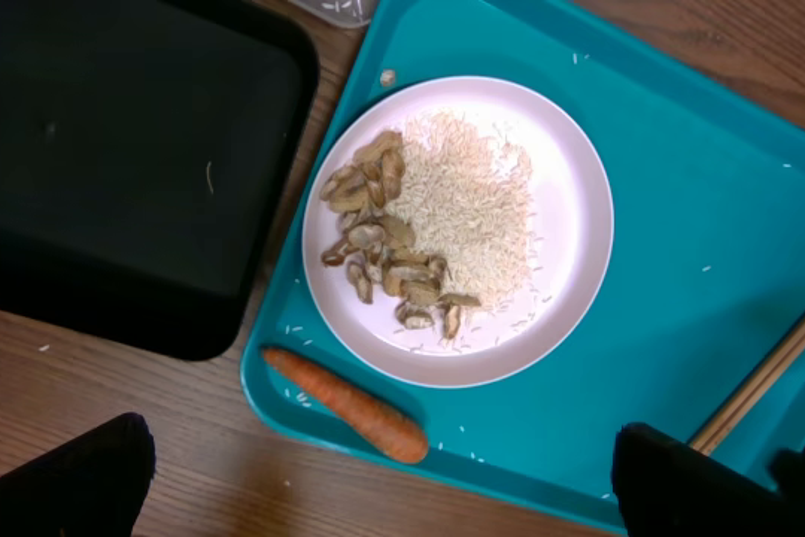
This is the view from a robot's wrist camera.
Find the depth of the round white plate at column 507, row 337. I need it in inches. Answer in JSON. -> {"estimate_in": 12.7}
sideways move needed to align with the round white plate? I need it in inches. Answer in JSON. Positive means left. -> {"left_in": -3.2}
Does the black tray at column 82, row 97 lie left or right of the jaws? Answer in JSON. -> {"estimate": "left"}
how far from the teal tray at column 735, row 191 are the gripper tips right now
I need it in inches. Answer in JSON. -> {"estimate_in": 13.1}
